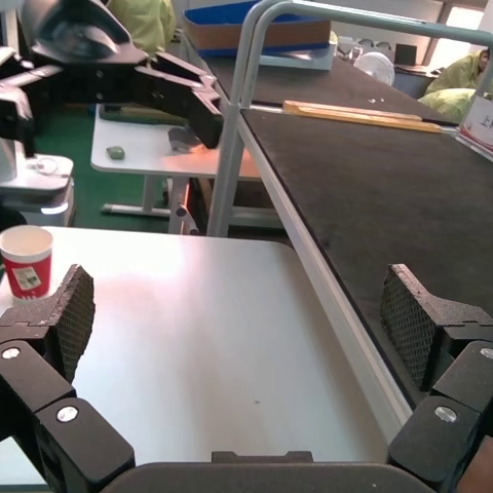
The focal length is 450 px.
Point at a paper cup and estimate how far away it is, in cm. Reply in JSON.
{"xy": [26, 262], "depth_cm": 66.0}
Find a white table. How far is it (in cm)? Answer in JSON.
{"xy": [198, 340], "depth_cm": 72.1}
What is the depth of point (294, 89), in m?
1.264
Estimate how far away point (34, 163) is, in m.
2.096
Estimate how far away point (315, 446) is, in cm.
58.5
